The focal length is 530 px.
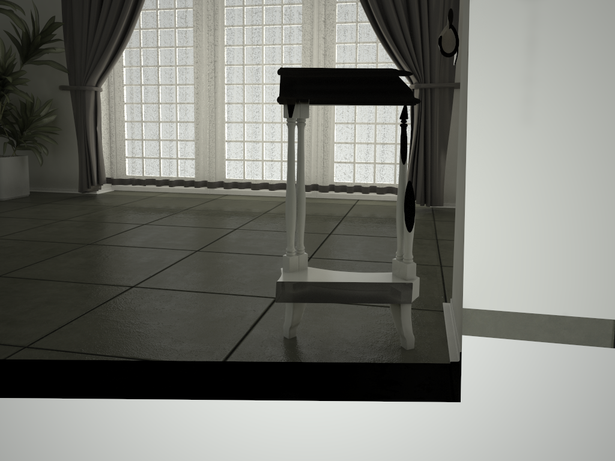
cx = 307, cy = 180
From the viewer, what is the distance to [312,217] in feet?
12.1

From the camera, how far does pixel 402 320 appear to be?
58.8 inches

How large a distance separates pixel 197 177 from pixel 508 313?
316 cm

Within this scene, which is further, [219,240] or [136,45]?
[136,45]

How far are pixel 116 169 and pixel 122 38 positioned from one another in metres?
1.13

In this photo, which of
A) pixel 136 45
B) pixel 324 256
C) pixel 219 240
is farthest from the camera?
pixel 136 45

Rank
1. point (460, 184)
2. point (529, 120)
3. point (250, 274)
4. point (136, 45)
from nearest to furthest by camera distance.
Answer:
point (460, 184) < point (529, 120) < point (250, 274) < point (136, 45)

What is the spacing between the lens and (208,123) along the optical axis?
4.45m

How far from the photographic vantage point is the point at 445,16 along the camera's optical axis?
153 inches

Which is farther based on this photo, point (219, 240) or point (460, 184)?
point (219, 240)

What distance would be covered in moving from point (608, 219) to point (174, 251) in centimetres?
191

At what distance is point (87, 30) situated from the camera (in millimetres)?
4411

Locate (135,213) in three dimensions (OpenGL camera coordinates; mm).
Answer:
(-1232, -236, -3796)

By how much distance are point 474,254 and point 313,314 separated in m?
0.60

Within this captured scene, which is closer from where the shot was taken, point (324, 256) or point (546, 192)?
point (546, 192)

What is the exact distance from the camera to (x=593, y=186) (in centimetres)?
175

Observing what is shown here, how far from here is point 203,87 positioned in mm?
4476

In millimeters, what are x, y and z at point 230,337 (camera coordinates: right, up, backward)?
(-232, -474, -1603)

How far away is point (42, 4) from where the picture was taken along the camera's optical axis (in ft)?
15.6

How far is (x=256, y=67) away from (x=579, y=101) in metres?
2.95

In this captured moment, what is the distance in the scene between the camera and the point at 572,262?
1.79 m

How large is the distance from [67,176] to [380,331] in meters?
4.07

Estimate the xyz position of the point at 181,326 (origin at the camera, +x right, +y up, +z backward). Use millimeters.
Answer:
(-400, -464, -1687)
